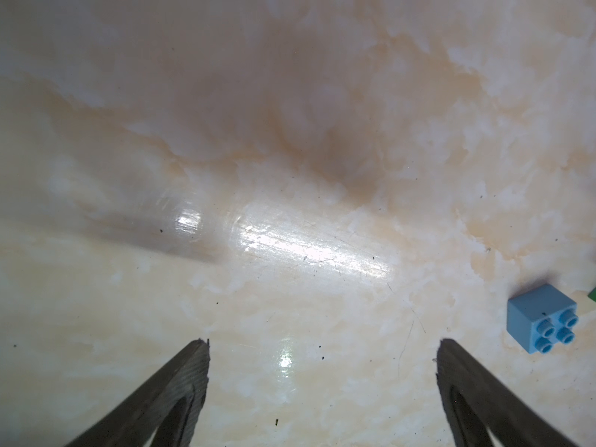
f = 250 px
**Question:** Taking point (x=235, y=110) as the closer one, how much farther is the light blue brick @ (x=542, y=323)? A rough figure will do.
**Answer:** Close to 2 in.

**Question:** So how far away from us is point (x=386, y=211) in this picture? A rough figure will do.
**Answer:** 5 in from the camera.

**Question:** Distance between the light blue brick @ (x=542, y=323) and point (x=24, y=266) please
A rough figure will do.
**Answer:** Just about 11 in.

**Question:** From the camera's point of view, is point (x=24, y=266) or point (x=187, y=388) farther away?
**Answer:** Looks like point (x=24, y=266).

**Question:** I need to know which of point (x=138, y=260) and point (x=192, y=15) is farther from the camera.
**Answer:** That's point (x=138, y=260).

